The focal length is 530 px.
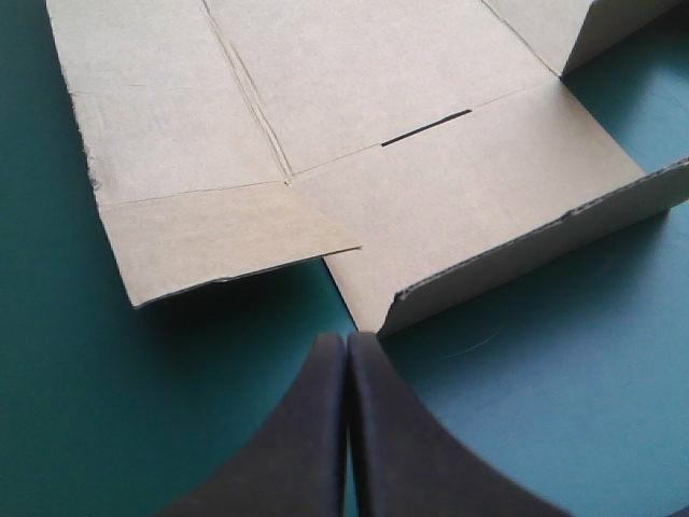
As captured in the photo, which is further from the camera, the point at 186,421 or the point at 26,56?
the point at 26,56

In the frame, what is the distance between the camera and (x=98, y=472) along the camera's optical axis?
0.768 feet

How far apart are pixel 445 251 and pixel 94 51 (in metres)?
0.271

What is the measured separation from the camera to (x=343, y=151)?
31.5 centimetres

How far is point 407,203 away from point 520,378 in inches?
4.20

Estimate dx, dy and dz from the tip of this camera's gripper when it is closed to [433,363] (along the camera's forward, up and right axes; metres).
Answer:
(0.130, -0.030, 0.042)

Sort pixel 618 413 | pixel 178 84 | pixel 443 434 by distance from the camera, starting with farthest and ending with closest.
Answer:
pixel 178 84 → pixel 618 413 → pixel 443 434

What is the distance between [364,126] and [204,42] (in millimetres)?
132

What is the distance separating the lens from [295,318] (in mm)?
264

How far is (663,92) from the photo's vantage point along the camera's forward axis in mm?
322

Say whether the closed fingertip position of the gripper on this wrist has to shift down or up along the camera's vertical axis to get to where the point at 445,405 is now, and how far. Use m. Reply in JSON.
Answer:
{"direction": "down", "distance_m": 0.046}

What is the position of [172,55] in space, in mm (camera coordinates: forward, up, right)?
(359, 119, -112)

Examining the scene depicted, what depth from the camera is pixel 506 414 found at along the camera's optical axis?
237mm

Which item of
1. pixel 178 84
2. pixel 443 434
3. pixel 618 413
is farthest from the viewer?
pixel 178 84

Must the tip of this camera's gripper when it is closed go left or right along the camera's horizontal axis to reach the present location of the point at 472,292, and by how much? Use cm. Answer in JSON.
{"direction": "right", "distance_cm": 6.0}

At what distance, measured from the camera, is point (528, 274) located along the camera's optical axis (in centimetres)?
26.9

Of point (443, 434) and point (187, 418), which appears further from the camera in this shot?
point (187, 418)

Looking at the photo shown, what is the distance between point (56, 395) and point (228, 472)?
22.3 centimetres

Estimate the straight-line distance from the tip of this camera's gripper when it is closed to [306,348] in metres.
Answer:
0.139

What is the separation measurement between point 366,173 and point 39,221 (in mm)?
185

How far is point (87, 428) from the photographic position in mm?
244

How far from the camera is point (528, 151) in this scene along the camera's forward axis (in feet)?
1.007

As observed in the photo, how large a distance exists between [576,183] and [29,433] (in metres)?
0.299

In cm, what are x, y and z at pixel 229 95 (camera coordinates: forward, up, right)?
(34.0, 8.7, -7.0)

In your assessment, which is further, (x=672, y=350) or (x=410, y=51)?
(x=410, y=51)

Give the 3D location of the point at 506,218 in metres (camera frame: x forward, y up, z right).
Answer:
(0.286, 0.008, 0.089)

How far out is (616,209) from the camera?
0.758 feet
